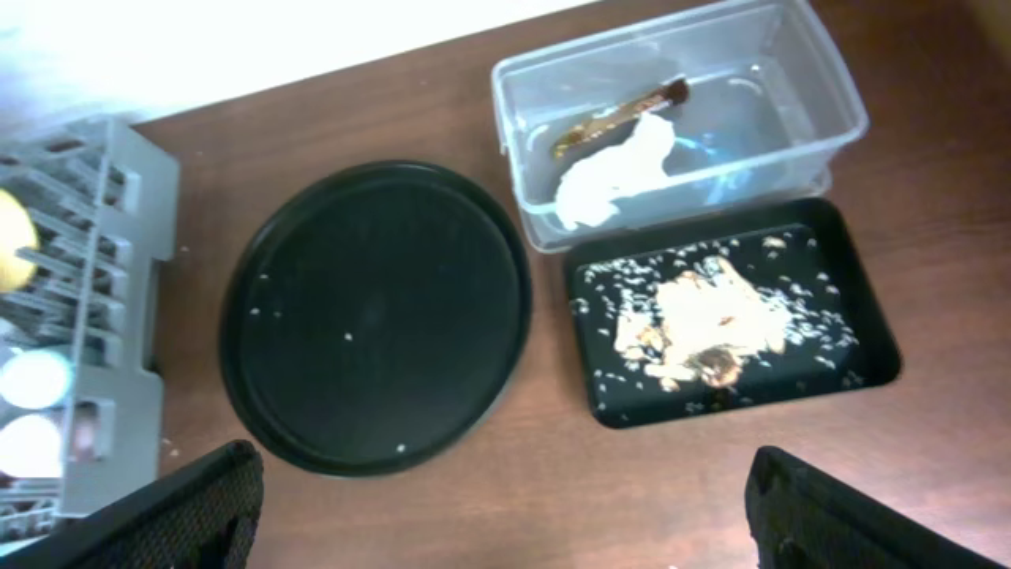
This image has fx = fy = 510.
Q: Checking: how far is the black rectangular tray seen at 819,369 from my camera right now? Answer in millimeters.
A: Maybe 474 millimeters.
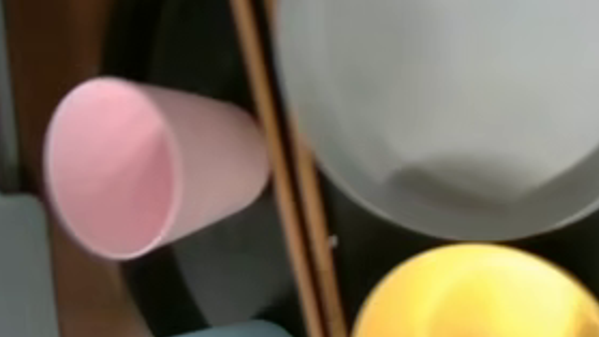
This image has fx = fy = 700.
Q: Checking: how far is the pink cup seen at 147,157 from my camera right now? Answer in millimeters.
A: Maybe 335 millimeters.
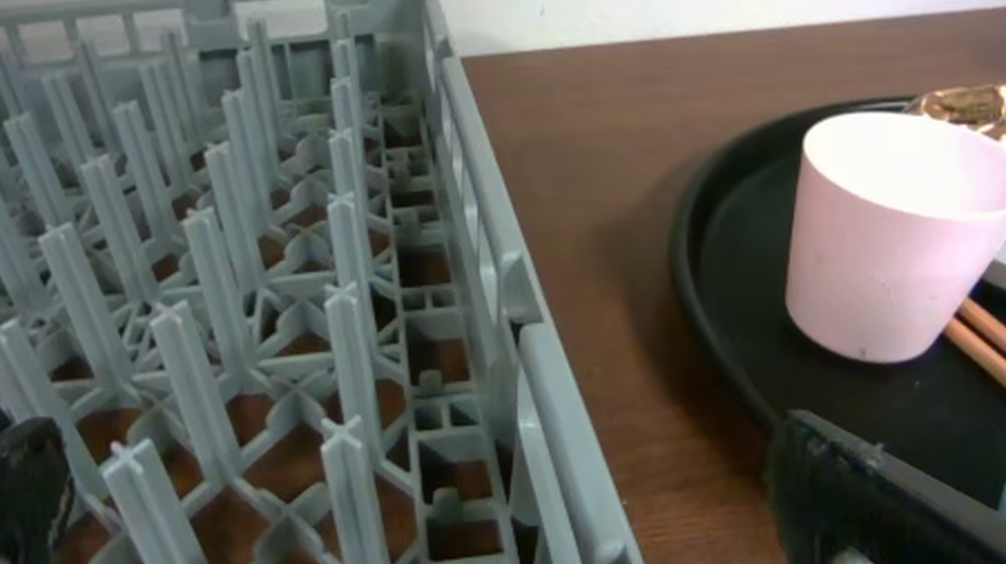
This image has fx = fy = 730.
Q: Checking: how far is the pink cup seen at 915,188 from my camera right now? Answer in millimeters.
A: Maybe 297 millimeters.
